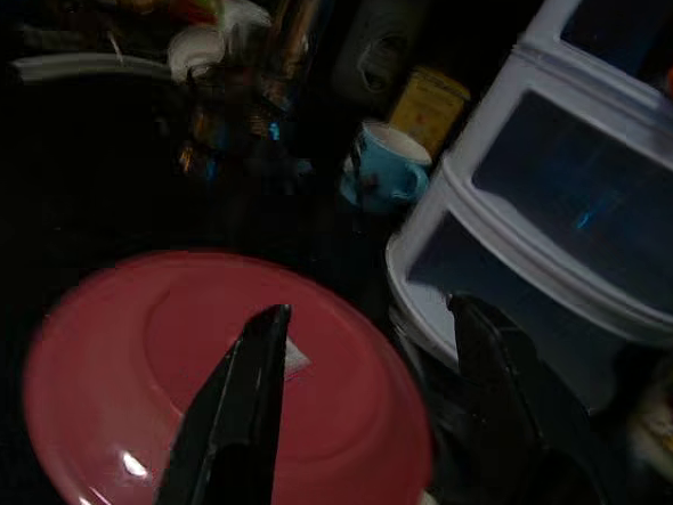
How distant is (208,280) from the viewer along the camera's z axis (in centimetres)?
31.0

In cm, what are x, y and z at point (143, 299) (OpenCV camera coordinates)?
(-11.5, 2.8, 27.3)

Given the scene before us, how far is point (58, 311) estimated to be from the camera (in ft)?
0.82

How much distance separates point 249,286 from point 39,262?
0.434ft

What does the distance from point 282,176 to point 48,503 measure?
1.324 ft

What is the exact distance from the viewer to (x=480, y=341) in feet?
0.30

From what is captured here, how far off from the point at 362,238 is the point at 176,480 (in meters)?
0.45

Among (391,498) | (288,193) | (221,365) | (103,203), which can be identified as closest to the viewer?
(221,365)

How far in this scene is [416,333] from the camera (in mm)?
394

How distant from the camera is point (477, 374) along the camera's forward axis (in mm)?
88

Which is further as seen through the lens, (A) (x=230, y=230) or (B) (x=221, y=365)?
(A) (x=230, y=230)

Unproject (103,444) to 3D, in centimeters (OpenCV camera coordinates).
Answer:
(-10.2, 8.4, 20.1)

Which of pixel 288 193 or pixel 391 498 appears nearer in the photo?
pixel 391 498

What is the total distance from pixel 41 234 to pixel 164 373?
14.8 cm

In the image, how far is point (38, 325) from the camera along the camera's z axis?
25.3 cm

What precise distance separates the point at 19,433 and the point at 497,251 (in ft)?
1.02

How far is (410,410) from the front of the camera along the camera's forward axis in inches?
12.15

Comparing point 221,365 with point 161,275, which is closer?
point 221,365

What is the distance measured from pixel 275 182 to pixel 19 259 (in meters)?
0.29

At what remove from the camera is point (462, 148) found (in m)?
0.38

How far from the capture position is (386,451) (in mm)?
266

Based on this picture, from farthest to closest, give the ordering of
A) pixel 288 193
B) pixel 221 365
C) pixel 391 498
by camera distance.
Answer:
1. pixel 288 193
2. pixel 391 498
3. pixel 221 365

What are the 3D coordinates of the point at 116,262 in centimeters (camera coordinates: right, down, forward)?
(-15.2, 0.7, 31.8)
